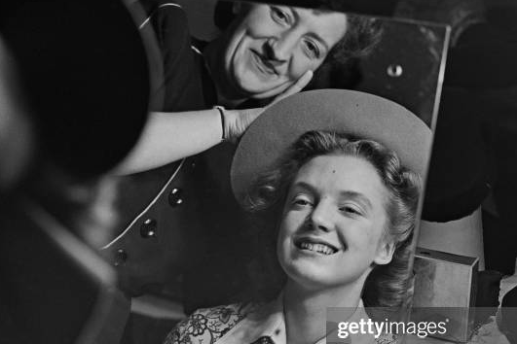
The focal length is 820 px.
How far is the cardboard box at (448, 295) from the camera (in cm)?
167.5
